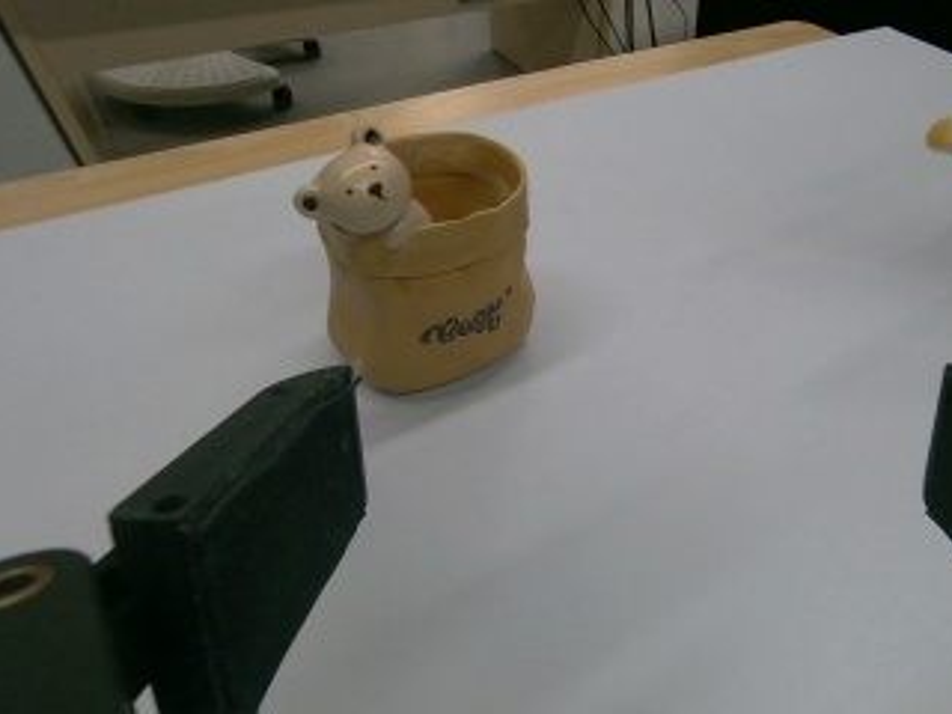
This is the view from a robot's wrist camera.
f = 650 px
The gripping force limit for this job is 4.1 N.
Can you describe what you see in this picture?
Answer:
A tan sack-shaped container with a small bear figure on its rim stands on a white-covered table, with dark gripper fingers in the foreground.
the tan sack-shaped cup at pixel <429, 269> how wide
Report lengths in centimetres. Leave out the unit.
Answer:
7.3
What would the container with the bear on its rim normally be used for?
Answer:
It is normally used to hold small items such as pens or a little plant.
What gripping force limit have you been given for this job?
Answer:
4.1 N
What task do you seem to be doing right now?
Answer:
Probably reaching toward a bear-decorated container
